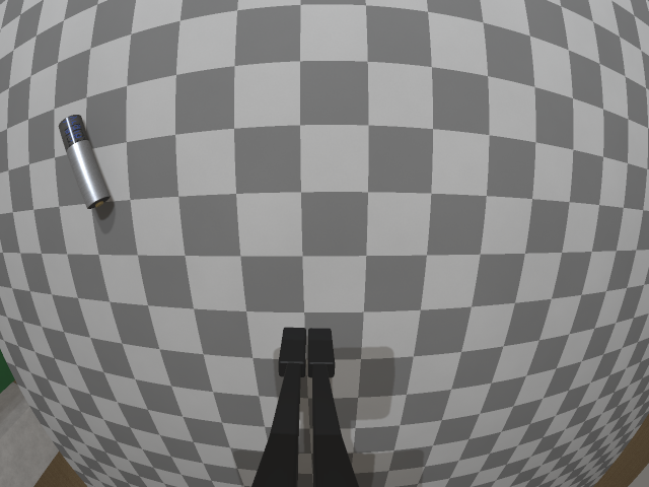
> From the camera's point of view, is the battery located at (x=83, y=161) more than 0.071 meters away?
Yes
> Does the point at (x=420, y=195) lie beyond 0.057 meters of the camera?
Yes
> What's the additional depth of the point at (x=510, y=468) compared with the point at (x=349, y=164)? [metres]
0.070
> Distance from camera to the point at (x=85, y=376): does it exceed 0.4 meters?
No
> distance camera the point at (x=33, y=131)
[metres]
0.121
